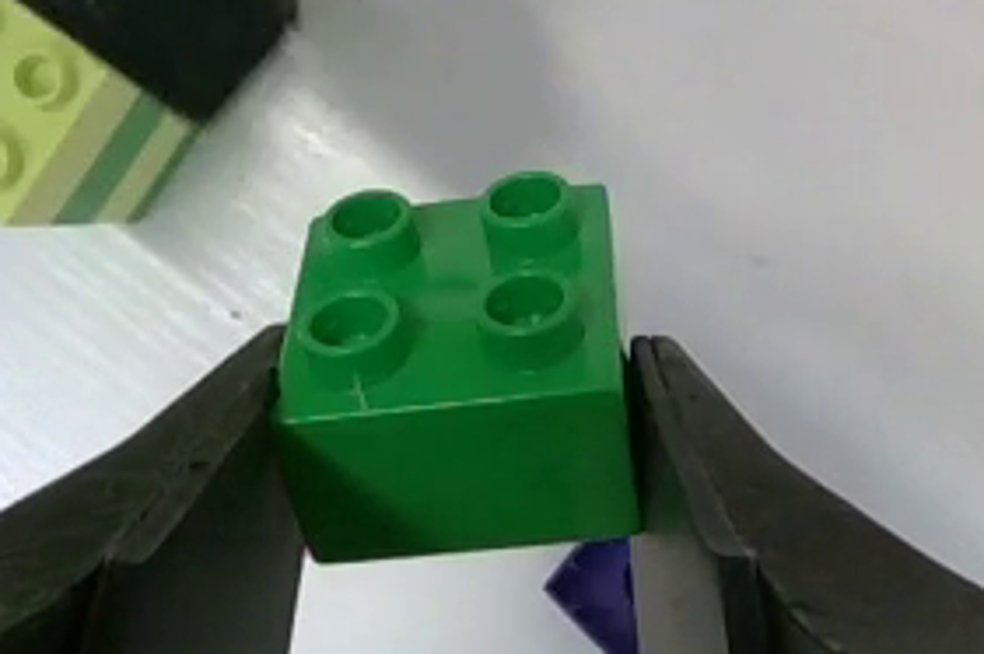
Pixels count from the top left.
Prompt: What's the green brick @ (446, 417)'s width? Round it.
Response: ~3 centimetres

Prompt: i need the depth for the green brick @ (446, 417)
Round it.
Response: ~12 centimetres

